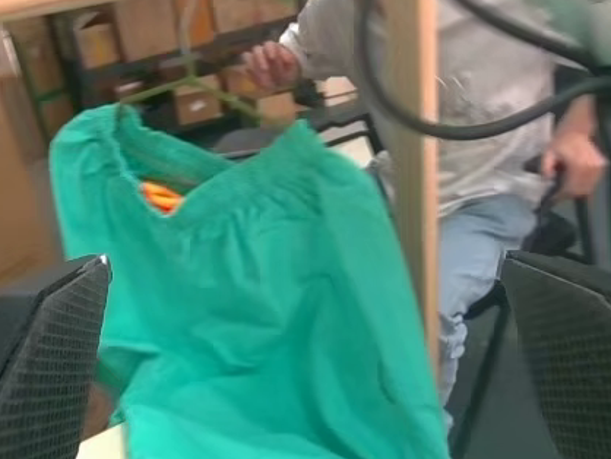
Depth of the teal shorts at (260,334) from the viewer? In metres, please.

Depth: 0.430 m.

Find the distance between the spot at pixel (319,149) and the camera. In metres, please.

0.376 m.

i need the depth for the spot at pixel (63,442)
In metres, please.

0.079 m from the camera.

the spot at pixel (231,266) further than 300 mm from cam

Yes

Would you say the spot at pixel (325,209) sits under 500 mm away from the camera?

Yes

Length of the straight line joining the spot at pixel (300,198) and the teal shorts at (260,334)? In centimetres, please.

Approximately 11.2 cm.

